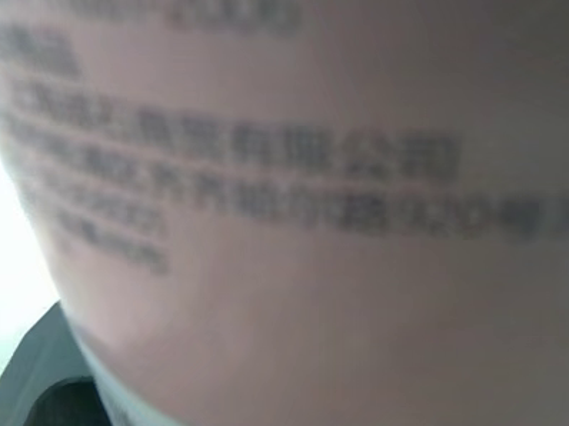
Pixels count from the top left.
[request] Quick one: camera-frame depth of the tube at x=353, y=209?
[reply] 4.3 cm
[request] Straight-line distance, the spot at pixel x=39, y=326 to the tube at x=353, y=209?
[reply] 4.7 cm
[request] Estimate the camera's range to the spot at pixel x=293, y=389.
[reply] 5.4 cm
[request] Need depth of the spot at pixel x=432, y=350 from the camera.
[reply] 4.8 cm
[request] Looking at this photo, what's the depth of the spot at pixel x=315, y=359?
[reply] 5.1 cm
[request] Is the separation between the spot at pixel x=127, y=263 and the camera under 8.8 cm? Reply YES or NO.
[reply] YES
